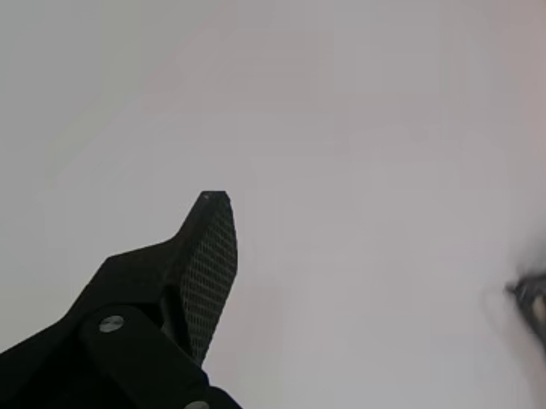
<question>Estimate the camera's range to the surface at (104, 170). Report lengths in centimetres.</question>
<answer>It's 33.5 centimetres away.</answer>
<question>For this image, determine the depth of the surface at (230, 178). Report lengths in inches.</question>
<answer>Looks like 13.3 inches.</answer>
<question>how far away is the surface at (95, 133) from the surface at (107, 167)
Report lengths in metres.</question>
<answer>Straight line: 0.018 metres.</answer>
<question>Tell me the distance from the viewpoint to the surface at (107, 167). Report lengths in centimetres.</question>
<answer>It's roughly 33.6 centimetres from the lens.</answer>
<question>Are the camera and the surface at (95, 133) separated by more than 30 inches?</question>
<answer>No</answer>
